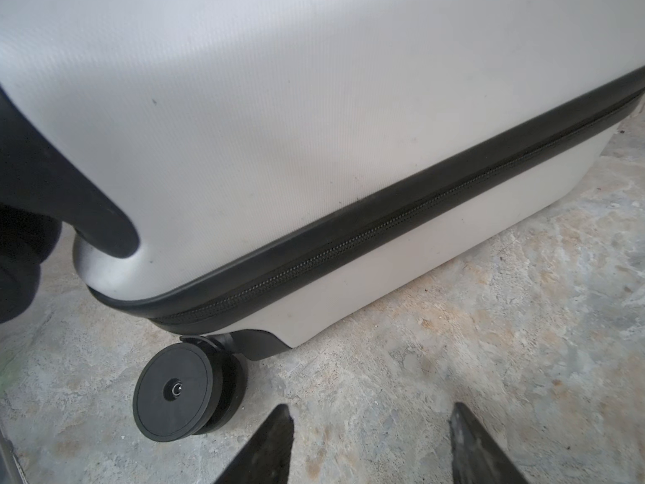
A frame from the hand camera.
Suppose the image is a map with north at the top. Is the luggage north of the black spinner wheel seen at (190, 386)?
Yes.
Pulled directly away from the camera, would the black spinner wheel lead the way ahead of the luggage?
Yes.
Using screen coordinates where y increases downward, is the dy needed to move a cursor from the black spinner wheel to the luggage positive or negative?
Negative.
